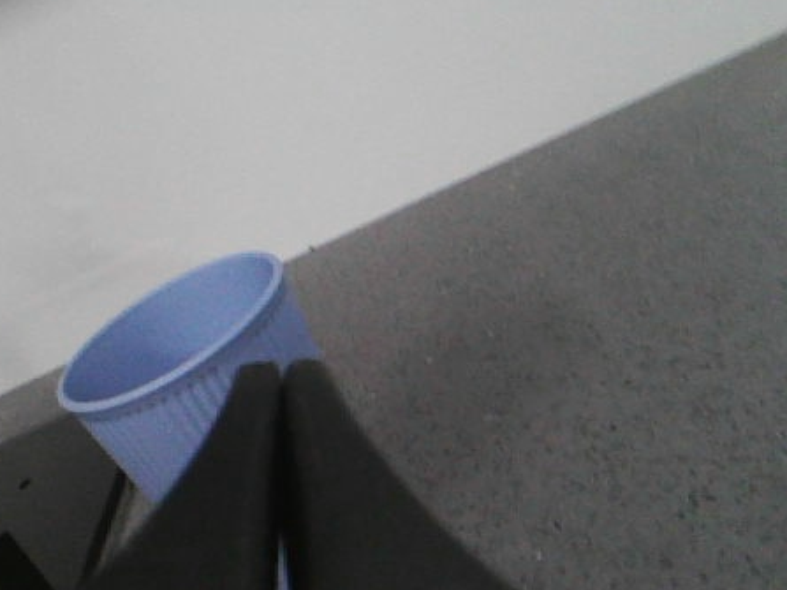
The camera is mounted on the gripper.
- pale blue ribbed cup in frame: Y
